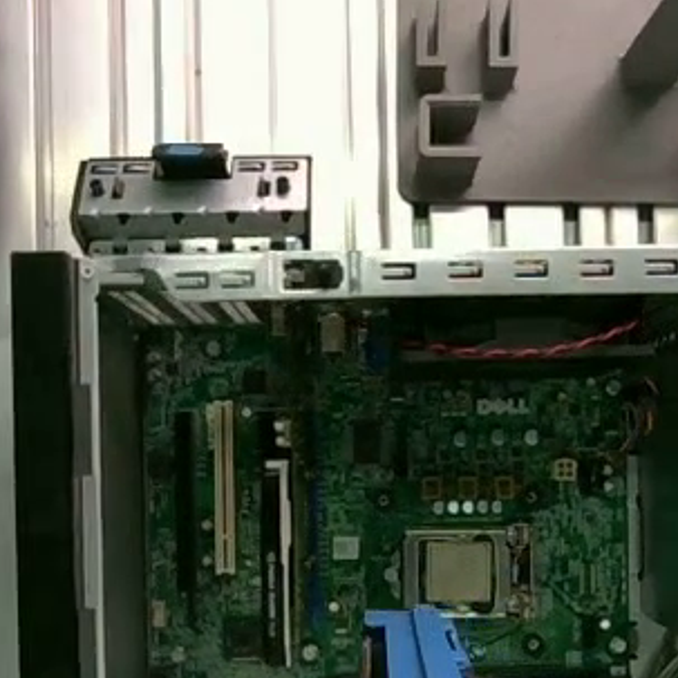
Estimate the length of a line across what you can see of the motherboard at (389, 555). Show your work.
True span ≈ 24.3 cm
Endpoints: (147, 559), (628, 552)
Span in the image = √((628 − 147)² + (559 − 552)²) = 481 px
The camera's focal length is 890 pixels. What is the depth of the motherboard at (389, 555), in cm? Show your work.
Depth = focal length × true span ÷ span in the image = 890 × 24.3 ÷ 481 = 45.0 cm
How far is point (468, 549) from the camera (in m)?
0.442
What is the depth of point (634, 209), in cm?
46.6
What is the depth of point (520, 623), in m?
0.448
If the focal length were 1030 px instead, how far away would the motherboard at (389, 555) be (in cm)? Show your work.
Depth = focal length × true span ÷ span in the image = 1030 × 24.3 ÷ 481 = 52.0 cm
